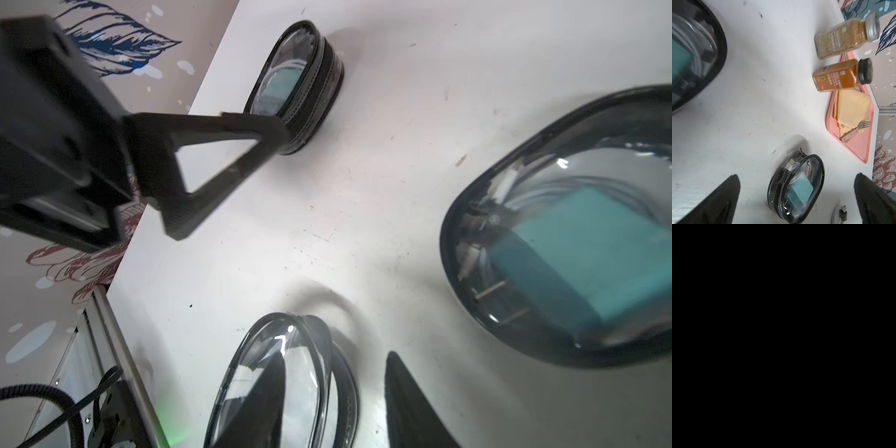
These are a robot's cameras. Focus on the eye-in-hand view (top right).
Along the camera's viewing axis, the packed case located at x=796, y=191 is 19 centimeters out.
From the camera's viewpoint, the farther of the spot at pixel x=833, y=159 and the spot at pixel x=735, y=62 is the spot at pixel x=833, y=159.
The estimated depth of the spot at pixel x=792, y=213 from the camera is 18 centimeters.
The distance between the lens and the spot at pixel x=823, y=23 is 29 centimeters.
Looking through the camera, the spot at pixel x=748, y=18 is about 17 centimeters away.
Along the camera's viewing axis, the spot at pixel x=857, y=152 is 45 centimeters out.
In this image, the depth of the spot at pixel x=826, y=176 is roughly 31 centimeters.
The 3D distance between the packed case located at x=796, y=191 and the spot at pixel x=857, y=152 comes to 37 centimeters.
